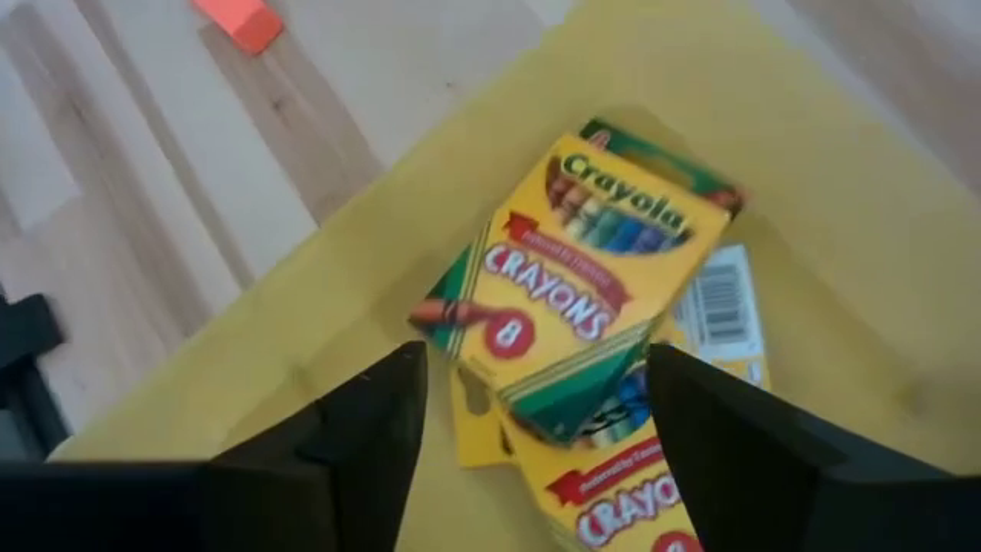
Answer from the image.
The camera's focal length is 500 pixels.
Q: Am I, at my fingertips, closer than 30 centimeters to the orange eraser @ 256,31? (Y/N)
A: Y
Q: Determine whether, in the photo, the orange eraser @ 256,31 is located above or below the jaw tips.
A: above
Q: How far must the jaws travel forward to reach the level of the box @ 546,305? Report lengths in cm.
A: 5.9 centimeters
